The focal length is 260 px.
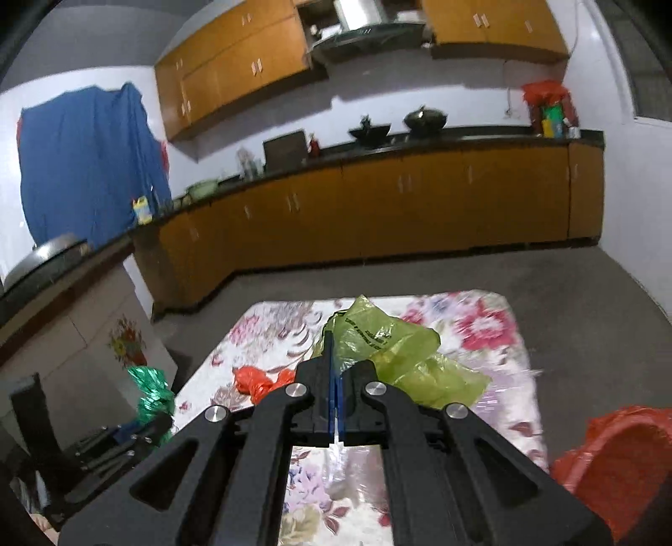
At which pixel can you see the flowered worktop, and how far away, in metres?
(483, 328), 0.362 metres

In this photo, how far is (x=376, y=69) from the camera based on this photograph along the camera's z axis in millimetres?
1559

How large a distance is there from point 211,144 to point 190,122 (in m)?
0.447

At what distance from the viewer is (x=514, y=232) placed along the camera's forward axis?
4.537ft

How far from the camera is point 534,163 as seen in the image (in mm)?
1130

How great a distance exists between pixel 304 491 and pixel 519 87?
8.265ft

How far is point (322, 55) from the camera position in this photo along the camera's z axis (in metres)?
1.387

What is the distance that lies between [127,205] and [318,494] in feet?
7.748

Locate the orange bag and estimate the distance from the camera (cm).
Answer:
(256, 380), 33.7 cm

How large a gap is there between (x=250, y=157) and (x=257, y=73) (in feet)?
2.499

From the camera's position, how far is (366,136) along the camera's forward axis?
1.563 m

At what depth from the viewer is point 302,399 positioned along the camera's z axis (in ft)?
0.254

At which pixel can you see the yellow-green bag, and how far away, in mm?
(399,349), 116 mm

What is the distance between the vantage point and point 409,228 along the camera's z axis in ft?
5.210

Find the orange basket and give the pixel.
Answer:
(622, 458)

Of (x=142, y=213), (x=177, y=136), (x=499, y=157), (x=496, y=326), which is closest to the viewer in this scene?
(x=496, y=326)

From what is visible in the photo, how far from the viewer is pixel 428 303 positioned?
0.451 m

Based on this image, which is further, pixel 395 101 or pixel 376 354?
pixel 395 101

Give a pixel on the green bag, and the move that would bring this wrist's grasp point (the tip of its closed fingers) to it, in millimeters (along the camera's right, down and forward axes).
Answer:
(151, 391), offset (-180, 79, 57)

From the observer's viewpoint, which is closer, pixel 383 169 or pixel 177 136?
pixel 383 169

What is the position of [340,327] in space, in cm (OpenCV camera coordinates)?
(0.3, 2.7, 12.6)

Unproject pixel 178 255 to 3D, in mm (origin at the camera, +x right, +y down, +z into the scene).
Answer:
(-1112, -120, 1595)
